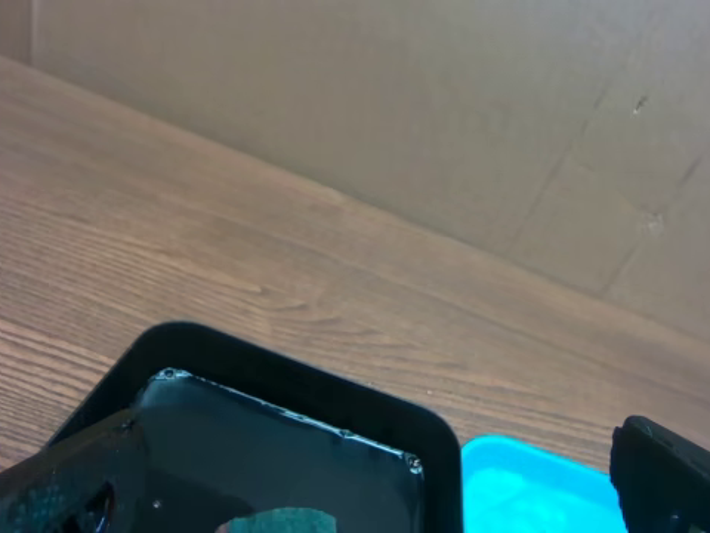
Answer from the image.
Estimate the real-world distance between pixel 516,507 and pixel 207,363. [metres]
0.210m
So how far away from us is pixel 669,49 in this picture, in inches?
19.4in
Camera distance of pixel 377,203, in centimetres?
62.0cm
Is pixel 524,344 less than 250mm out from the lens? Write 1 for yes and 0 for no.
0
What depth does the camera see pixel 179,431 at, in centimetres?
25.9cm
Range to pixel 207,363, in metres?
0.283m
